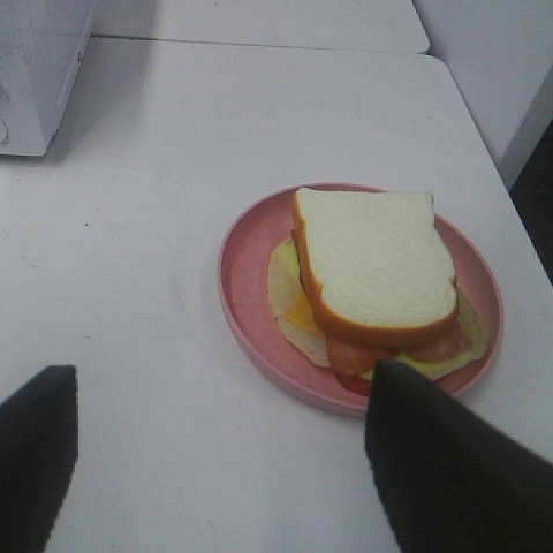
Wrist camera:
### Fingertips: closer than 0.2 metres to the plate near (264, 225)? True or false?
False

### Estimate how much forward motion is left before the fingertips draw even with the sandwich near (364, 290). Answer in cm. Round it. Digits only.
25

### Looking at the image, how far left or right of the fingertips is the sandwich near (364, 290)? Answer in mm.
right by 100

